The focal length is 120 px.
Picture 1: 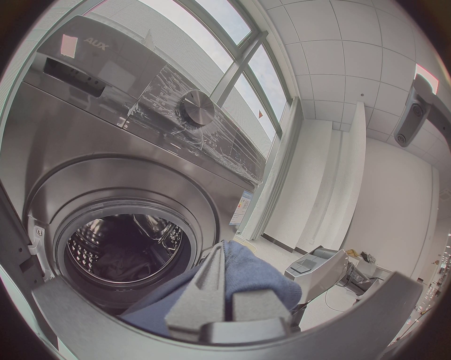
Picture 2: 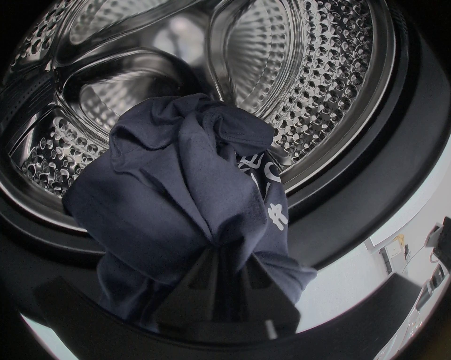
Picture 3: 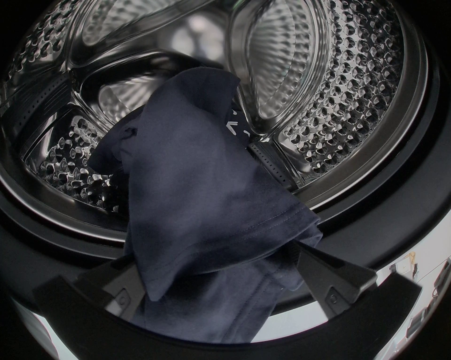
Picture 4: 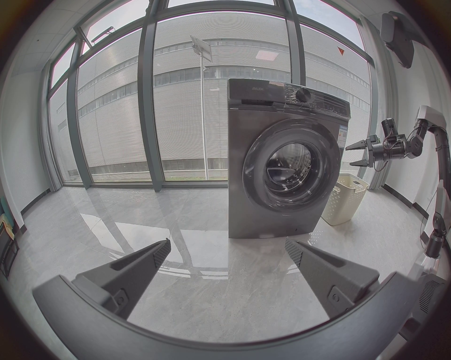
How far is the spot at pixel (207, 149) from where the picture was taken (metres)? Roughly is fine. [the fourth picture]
1.2 m
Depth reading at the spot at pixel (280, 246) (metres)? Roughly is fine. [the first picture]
2.0 m
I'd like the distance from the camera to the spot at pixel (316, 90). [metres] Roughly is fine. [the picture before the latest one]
0.2 m
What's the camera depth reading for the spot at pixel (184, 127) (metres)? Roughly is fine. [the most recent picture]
1.1 m
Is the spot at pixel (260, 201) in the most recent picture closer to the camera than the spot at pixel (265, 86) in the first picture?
yes
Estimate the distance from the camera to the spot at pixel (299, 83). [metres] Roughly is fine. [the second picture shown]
0.2 m
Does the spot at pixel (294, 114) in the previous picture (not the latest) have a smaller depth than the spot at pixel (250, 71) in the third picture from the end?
no
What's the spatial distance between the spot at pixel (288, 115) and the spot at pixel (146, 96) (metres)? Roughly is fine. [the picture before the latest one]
0.3 m
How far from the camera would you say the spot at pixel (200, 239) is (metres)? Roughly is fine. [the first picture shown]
0.3 m
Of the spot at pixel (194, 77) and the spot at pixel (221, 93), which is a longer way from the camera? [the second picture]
the spot at pixel (221, 93)
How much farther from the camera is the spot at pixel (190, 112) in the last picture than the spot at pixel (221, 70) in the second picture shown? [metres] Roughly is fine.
0.9 m
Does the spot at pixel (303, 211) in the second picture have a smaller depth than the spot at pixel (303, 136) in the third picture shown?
yes
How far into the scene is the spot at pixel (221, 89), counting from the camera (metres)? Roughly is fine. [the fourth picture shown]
1.0 m
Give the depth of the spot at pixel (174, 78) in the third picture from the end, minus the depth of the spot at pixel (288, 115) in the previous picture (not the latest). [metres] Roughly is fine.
-0.1 m
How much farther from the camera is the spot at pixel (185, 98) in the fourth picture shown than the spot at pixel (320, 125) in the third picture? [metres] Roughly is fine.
0.8 m
